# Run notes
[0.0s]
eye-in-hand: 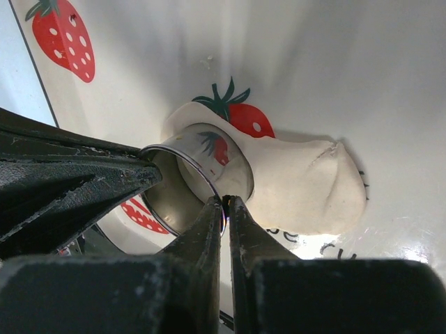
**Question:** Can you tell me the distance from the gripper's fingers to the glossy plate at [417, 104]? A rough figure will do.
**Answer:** 90 mm

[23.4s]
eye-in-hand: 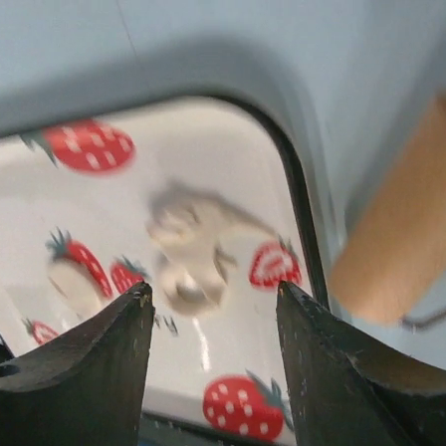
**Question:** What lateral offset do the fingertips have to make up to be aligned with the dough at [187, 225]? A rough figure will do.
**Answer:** Left by 16 mm

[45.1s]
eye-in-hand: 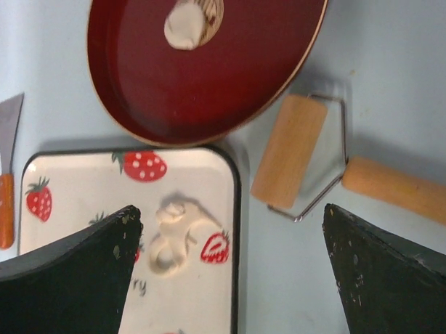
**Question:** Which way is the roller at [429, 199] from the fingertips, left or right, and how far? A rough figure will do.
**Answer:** Right by 144 mm

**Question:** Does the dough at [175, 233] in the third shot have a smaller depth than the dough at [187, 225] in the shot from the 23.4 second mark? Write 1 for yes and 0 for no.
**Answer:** 0

